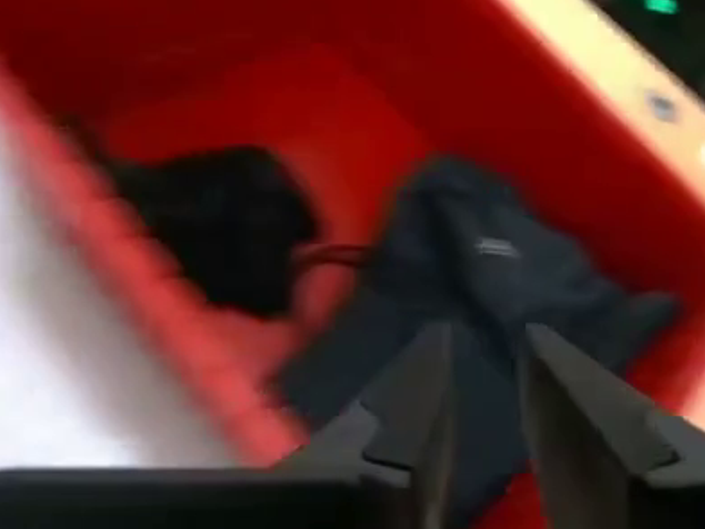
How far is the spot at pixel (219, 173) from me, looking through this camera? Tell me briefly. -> Maybe 58 centimetres.
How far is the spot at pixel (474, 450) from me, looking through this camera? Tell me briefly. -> Maybe 49 centimetres.
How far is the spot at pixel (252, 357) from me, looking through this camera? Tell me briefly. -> Maybe 54 centimetres.
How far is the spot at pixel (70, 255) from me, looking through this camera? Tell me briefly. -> Maybe 55 centimetres.
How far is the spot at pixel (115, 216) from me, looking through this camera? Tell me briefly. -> Maybe 35 centimetres.
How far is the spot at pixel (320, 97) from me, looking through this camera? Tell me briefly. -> Maybe 69 centimetres.
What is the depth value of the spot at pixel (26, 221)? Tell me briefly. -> Looks like 55 centimetres.
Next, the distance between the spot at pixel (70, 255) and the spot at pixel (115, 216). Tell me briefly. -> 23 centimetres or so.
